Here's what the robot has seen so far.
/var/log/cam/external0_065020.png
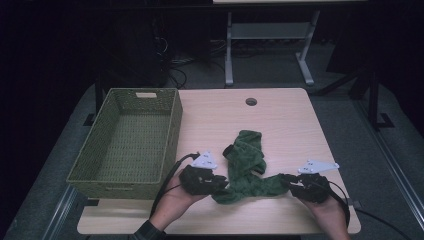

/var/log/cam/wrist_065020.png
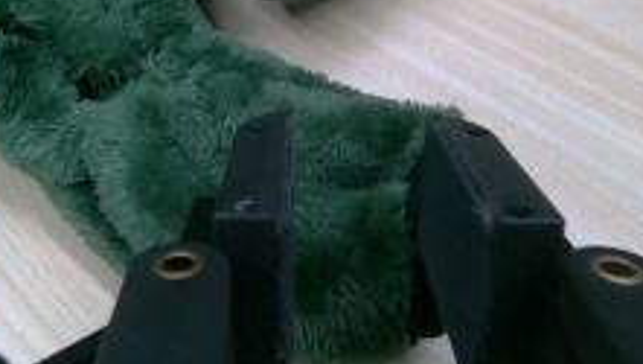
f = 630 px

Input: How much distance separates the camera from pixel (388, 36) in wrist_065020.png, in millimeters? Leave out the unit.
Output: 167
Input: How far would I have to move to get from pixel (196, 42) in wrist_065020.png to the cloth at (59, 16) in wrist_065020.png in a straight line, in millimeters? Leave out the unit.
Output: 29
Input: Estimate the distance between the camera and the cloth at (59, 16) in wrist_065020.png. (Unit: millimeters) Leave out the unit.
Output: 128
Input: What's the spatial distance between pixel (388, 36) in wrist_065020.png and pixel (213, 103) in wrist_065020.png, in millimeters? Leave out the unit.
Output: 60
